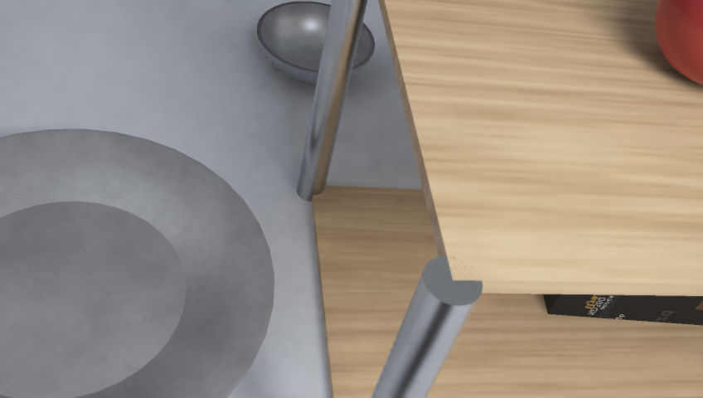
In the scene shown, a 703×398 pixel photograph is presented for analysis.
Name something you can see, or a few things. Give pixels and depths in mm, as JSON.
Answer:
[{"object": "bowl", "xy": [303, 39], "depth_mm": 634}]

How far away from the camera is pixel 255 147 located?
54.5 centimetres

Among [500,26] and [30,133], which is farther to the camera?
[30,133]

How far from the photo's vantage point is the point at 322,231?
494 millimetres

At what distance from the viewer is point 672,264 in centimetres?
25.7

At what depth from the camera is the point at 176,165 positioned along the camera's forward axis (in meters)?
0.50

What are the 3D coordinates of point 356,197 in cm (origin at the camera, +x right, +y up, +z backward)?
(0.4, 0.1, -52.0)

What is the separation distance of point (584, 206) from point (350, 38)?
197 millimetres

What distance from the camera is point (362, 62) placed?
0.59m

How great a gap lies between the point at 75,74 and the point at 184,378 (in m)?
0.28

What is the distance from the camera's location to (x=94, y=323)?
0.42m

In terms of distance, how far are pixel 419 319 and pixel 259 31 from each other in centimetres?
40.0

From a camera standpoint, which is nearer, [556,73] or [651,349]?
[556,73]

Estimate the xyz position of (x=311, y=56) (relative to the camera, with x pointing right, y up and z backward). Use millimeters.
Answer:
(-33, 117, -623)

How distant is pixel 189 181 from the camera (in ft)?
1.61

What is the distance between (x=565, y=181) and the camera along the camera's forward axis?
0.28 meters

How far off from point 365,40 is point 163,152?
20.5 cm

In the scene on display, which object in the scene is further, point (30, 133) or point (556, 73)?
point (30, 133)
